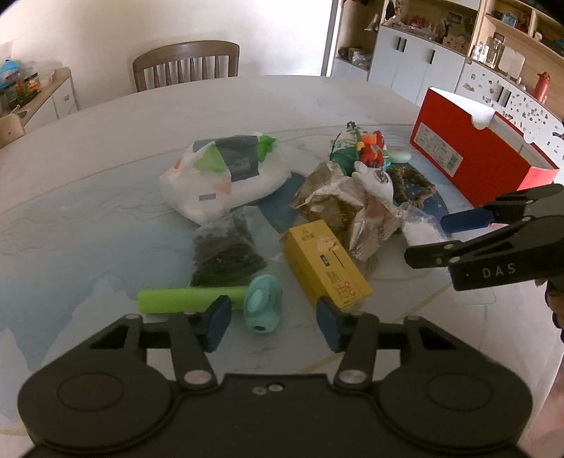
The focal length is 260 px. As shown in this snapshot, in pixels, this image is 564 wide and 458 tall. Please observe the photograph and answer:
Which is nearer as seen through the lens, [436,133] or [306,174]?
[306,174]

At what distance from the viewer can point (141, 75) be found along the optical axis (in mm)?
778

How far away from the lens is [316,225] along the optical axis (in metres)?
0.196

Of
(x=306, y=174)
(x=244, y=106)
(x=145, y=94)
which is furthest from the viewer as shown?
(x=145, y=94)

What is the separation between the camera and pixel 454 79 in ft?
4.680

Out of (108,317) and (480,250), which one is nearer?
(480,250)

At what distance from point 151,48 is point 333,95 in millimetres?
899

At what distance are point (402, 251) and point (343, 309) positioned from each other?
0.111 meters

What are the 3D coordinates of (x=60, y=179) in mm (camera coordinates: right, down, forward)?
(-294, -82, 258)

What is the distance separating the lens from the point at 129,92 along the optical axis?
910 mm

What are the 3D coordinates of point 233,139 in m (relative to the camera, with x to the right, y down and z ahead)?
(-0.039, -0.090, 0.221)

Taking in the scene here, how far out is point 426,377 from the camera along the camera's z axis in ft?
0.177

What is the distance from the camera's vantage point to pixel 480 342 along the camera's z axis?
0.562ft

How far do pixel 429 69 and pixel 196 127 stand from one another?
7.427 ft

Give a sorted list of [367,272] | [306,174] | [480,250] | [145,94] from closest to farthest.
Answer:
[480,250] < [367,272] < [306,174] < [145,94]

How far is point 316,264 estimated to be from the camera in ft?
0.571

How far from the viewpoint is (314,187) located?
216 millimetres

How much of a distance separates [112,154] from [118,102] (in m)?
0.232

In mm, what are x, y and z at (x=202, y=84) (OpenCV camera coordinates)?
(-162, -333, 475)

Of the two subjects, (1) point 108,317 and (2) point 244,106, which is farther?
(2) point 244,106

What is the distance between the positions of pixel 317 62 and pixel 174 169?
1.386m

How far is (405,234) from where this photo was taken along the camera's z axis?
218 mm

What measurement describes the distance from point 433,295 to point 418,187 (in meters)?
0.160
